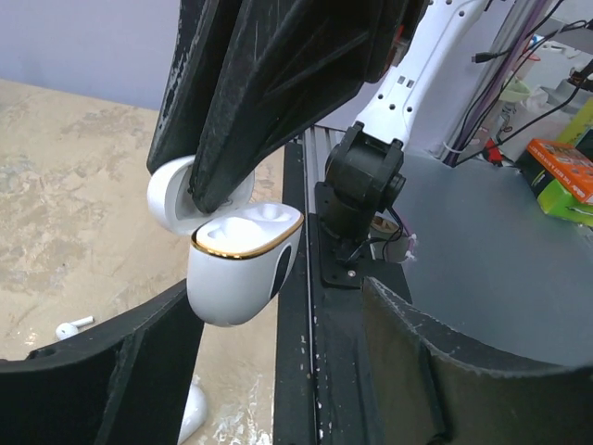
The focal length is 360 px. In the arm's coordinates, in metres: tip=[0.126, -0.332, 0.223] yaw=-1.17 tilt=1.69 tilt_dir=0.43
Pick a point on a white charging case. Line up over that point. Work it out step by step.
White charging case: at (244, 269)
Going straight down, the gripper lands at: (282, 285)
Offset right in the image ≈ -0.016 m
Offset up in the image ≈ -0.027 m (measured in the arm's xy plane; from this camera angle, the point appears above the landing spot)
Image right, in the arm's axes = (cos(yaw), sin(yaw)) = (cos(-1.17), sin(-1.17)) = (0.390, -0.921)
Image up, in the arm's axes = (-sin(yaw), cos(yaw)) = (0.921, 0.390)
Move = offset right × image right + offset up × image up = -0.016 × (0.390, -0.921) + (-0.027) × (0.921, 0.390) = (-0.031, 0.004) m
Target = tip + move = (0.126, -0.332) + (-0.031, 0.004) = (0.095, -0.328) m
Length of the move = √((-0.031)² + 0.004²) = 0.031 m
Lined up to begin with (within 0.02 m)? 0.031 ≥ 0.02, so no
